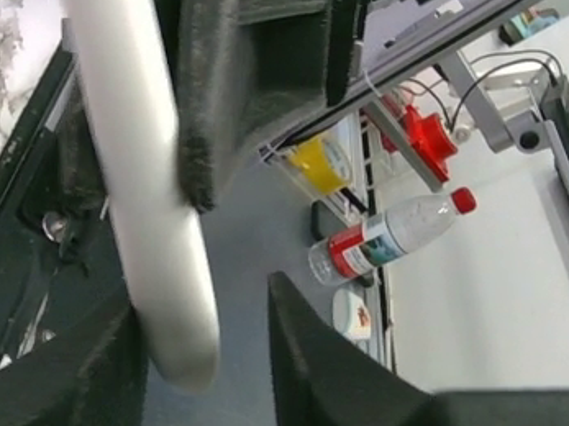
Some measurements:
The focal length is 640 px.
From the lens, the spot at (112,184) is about 4 in away.
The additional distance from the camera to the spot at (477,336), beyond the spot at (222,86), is 97 in.
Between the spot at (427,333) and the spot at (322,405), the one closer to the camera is the spot at (322,405).
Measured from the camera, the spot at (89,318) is 4 in away.
